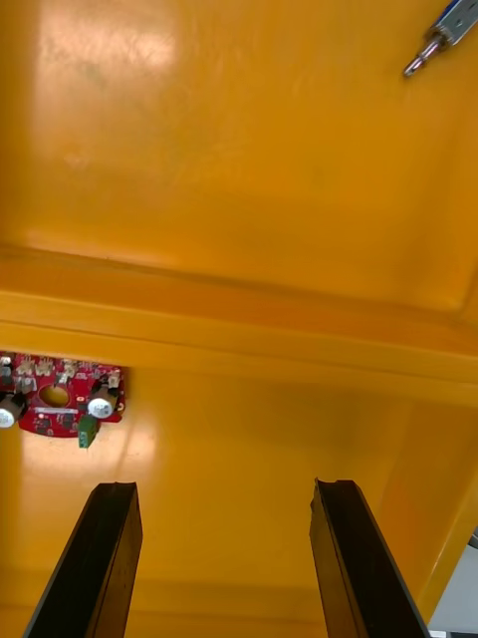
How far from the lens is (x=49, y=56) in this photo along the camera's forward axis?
0.202 meters

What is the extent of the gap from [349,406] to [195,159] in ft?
0.642

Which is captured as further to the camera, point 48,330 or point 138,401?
point 138,401

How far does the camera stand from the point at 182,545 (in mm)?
317

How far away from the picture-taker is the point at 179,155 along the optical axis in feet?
0.725

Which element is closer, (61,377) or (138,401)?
(61,377)

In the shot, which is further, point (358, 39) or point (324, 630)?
point (324, 630)

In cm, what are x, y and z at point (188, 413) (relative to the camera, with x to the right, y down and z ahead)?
(-2.9, 7.3, 27.5)

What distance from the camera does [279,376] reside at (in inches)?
7.80

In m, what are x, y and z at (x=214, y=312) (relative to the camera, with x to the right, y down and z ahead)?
(-0.007, 0.002, 0.196)

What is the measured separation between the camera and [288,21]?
202mm

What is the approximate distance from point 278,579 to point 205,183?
32.9 centimetres

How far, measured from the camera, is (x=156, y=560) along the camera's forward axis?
32.1 centimetres

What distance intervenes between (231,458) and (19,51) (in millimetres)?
282

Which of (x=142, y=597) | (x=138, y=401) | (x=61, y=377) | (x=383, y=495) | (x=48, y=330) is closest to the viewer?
(x=48, y=330)

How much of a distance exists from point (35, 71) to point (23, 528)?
31.9 cm

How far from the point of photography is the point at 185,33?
201 millimetres

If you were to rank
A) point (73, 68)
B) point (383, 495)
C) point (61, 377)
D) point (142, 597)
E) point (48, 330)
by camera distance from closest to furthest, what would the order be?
point (48, 330)
point (73, 68)
point (61, 377)
point (383, 495)
point (142, 597)

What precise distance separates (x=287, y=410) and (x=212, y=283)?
10.9 cm

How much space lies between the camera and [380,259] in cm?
24.7

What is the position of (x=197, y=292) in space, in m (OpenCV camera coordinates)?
(-0.018, -0.009, 0.220)

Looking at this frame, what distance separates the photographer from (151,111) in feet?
0.698

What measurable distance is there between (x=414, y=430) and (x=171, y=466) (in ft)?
0.589
